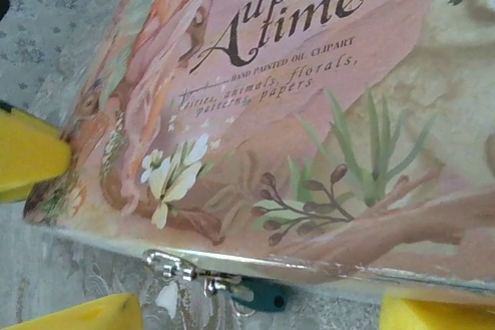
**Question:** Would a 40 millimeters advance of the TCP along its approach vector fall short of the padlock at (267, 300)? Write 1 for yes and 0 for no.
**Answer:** 1

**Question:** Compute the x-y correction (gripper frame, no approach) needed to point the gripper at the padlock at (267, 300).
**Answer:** right 3 millimeters / down 50 millimeters

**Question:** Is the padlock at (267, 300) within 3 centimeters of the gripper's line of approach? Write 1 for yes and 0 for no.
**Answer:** 0

